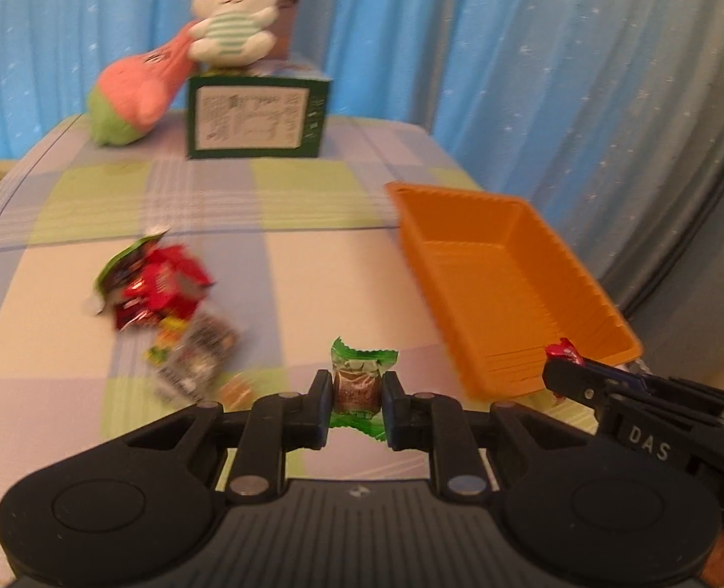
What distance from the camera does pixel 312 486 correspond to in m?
0.06

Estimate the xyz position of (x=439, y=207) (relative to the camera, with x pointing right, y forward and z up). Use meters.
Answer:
(0.094, 0.437, 0.104)

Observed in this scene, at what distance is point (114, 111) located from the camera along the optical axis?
420mm

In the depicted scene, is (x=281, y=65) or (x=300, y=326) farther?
(x=281, y=65)

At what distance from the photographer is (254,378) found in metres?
0.28

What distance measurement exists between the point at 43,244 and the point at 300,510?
44.4 centimetres

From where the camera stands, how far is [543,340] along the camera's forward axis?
0.38 meters

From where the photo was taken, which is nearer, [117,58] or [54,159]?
[54,159]

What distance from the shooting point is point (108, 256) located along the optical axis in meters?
0.32

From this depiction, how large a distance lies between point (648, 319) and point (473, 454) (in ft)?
4.52

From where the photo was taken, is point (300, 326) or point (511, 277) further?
point (511, 277)

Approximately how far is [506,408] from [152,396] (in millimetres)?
254

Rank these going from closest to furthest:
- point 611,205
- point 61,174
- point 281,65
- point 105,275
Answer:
point 105,275
point 61,174
point 281,65
point 611,205

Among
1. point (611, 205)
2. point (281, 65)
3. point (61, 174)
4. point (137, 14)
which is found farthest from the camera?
point (611, 205)

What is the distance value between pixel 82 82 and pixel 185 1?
0.36 m

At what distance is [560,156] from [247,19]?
2.912 ft

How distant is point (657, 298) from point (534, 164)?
0.69m

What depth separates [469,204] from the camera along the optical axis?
17.59 inches

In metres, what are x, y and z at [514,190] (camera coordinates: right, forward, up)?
(0.439, 0.979, 0.295)

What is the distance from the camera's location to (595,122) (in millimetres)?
798

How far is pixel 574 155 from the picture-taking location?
0.89 m

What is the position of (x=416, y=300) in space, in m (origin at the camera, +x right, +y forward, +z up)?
(0.056, 0.383, -0.007)

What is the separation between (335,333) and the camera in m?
0.33
